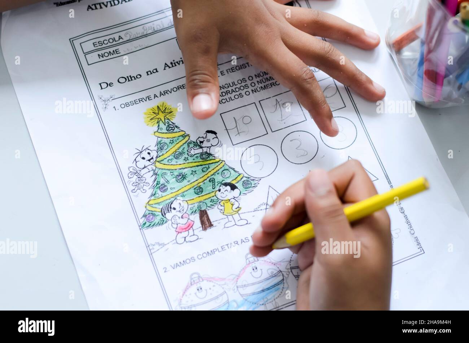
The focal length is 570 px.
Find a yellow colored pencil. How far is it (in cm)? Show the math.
Position in the image: (356, 211)
Edges: (272, 246), (426, 181)
Size in pixels = sqrt((426 - 272)^2 + (246 - 181)^2) = 167 px
True size ≈ 9.6 cm
Distance = focal length * true size / size in pixels = 570 * 9.6 / 167 = 32.8 cm
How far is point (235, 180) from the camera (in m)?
0.387
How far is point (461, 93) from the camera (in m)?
0.383
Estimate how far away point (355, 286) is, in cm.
32.4
